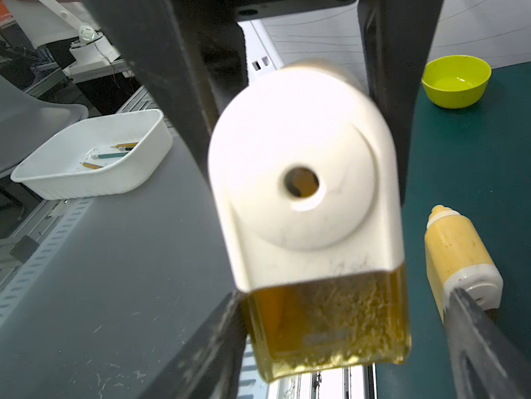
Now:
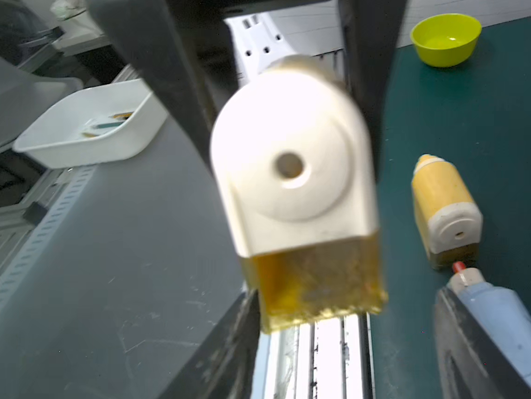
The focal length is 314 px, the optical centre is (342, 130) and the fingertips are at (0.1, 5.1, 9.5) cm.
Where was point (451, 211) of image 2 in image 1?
[469, 274]
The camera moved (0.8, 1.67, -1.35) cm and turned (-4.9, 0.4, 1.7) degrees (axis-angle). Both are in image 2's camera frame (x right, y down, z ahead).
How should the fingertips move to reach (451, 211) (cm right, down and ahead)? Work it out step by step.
Match in image 1: (469, 274)
Lens distortion: small, but non-square pixels can throw off triangulation
Depth by eye ≈ 26.8 cm
Right of the camera ≈ 9.3 cm
Down from the camera ≈ 6.4 cm
Offset = (right, down, depth) − fingertips = (9.3, 6.4, 26.8) − (0.1, 5.1, 9.5) = (9.2, 1.3, 17.3) cm
Between the fingers? no
